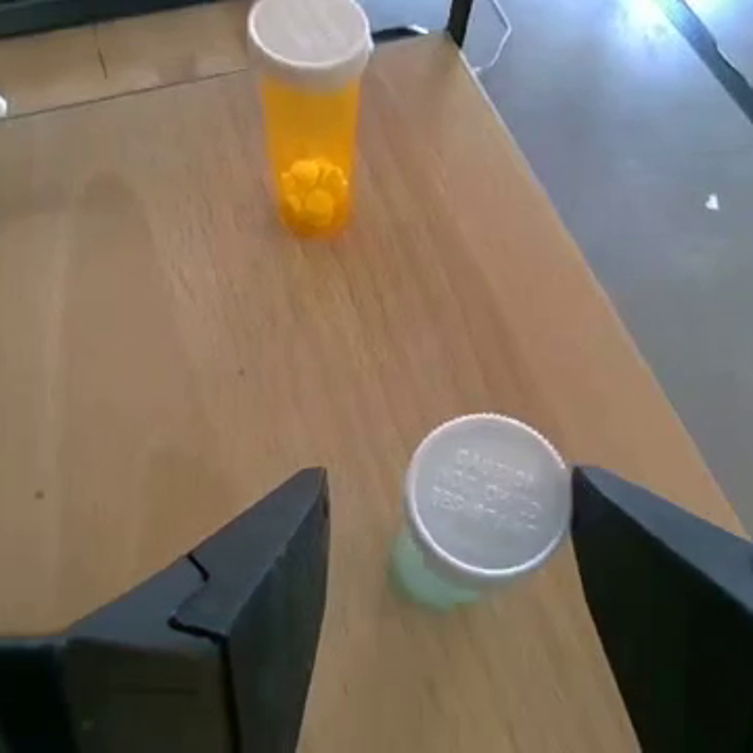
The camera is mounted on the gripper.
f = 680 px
[INFO] fingertips to the pale green bottle: 0.006 m.
